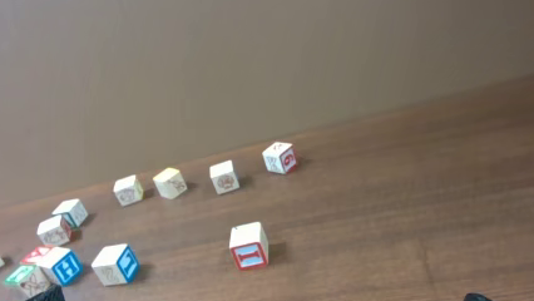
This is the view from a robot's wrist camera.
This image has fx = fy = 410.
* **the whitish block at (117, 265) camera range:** 0.41 metres
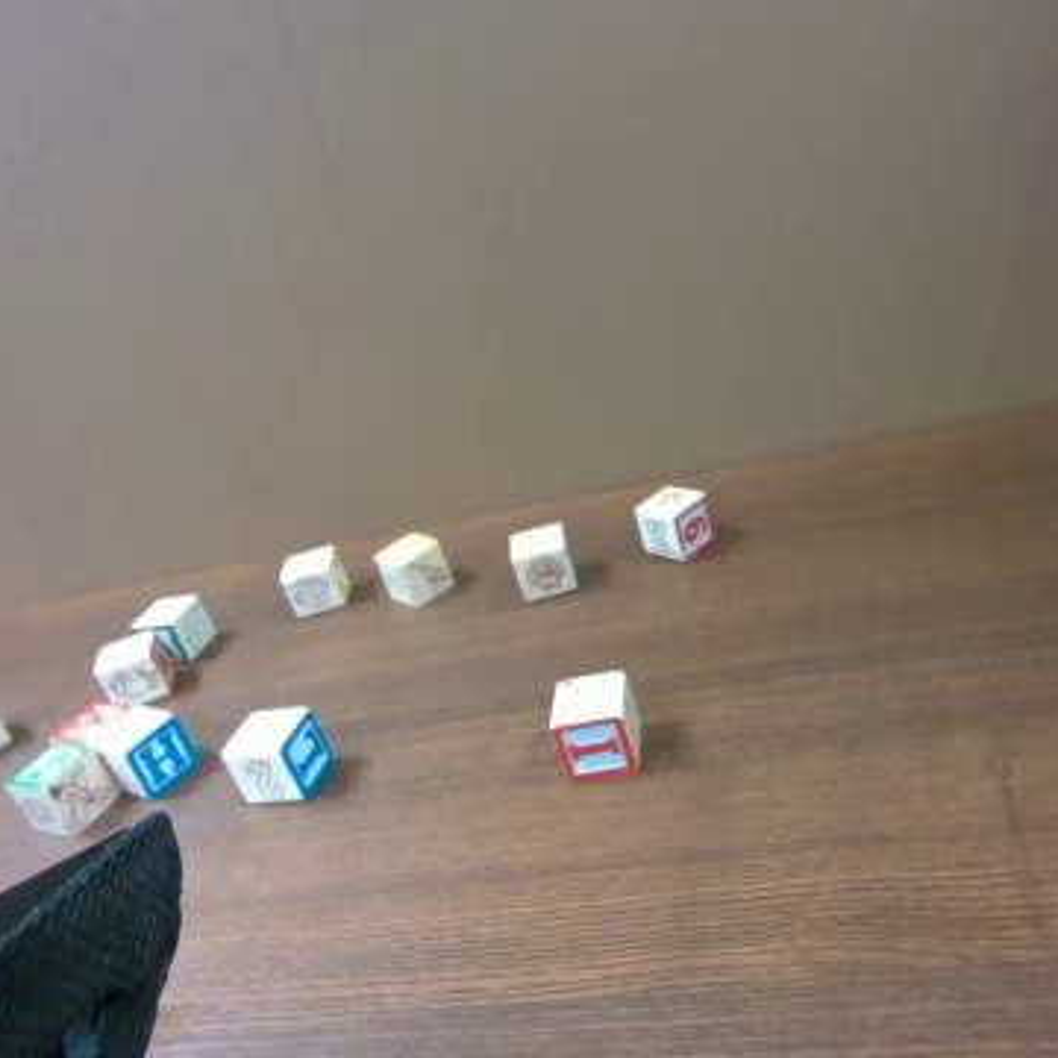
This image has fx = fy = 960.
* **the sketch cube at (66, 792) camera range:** 0.43 metres
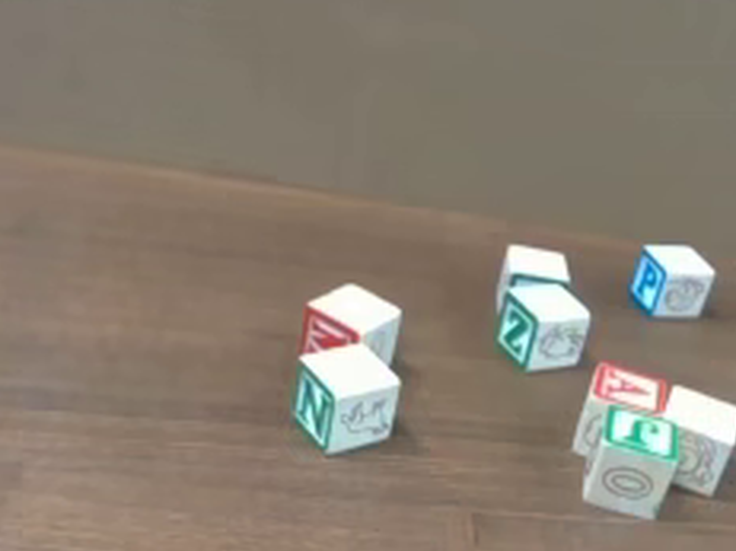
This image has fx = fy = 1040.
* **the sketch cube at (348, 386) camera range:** 0.39 metres
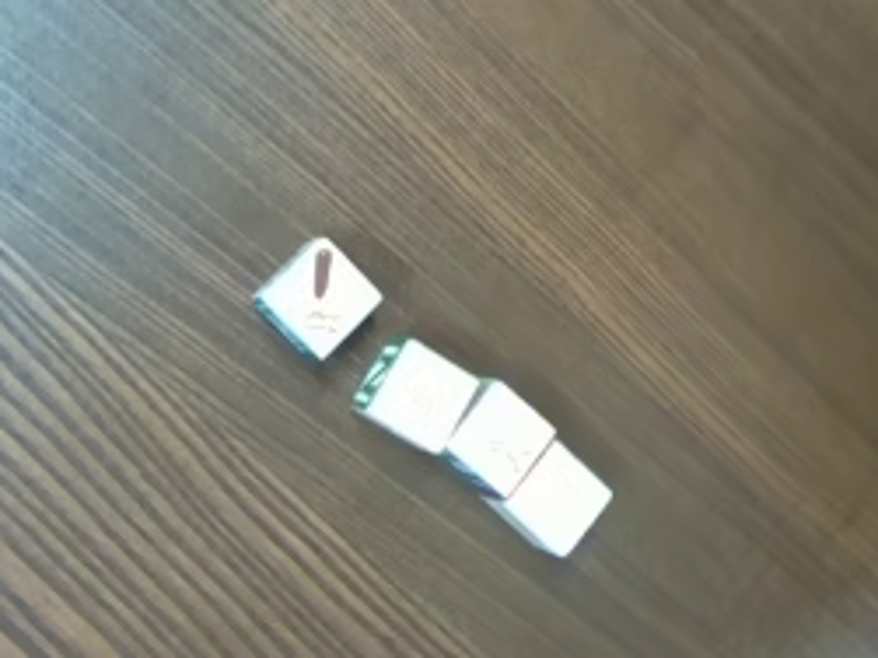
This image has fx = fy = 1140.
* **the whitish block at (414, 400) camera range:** 0.39 metres
